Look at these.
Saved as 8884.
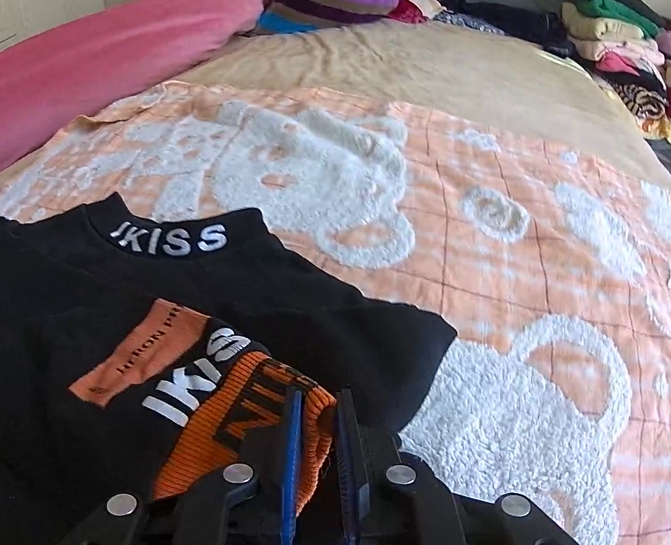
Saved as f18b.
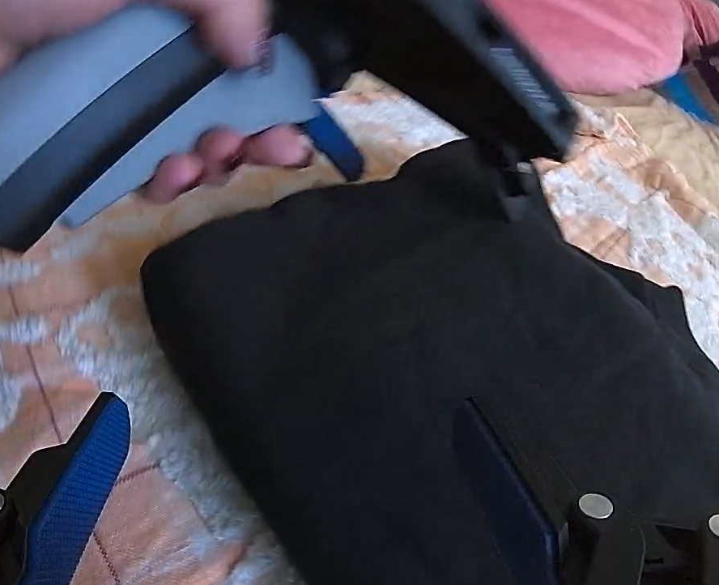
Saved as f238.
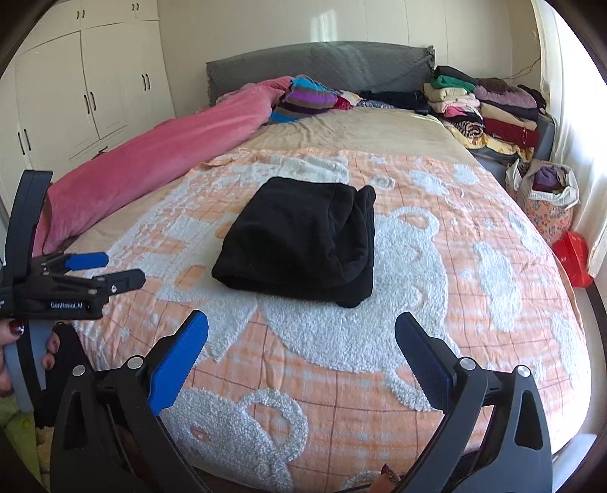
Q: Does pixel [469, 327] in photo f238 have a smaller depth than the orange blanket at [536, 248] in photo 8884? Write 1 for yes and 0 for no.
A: 1
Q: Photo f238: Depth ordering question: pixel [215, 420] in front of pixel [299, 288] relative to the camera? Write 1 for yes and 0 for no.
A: 1
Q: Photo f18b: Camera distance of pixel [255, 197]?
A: 24.2 centimetres.
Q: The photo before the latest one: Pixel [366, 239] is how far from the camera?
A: 19.7 centimetres.
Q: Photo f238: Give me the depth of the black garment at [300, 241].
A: 27.7 centimetres.
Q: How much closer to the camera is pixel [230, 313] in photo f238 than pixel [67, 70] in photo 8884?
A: 17.0 centimetres.
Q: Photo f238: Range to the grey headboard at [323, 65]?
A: 154.5 centimetres.
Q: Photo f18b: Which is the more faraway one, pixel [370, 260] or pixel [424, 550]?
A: Pixel [370, 260].
